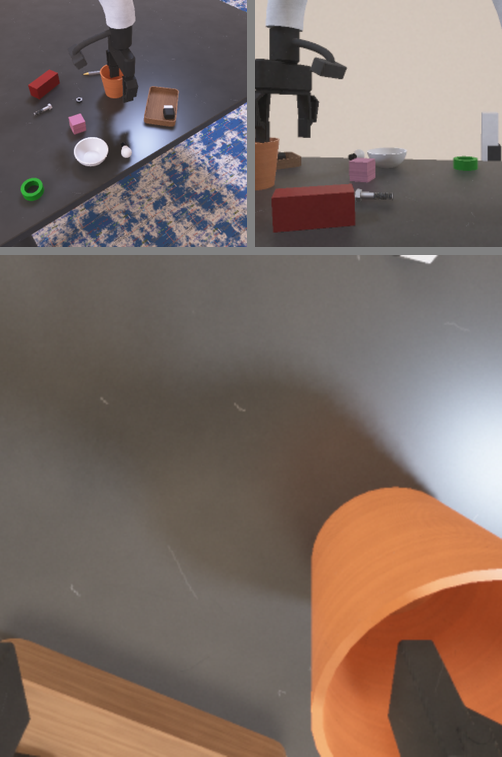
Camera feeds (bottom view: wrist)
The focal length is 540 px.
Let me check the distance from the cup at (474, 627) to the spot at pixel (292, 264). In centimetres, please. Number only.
13.9
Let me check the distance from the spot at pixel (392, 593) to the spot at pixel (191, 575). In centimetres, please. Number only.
9.9
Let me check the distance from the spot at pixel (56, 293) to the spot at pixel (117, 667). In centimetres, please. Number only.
14.6
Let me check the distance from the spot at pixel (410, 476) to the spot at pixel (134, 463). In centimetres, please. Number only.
10.0
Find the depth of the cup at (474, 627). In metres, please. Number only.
0.194
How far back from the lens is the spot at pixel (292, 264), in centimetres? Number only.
16.5
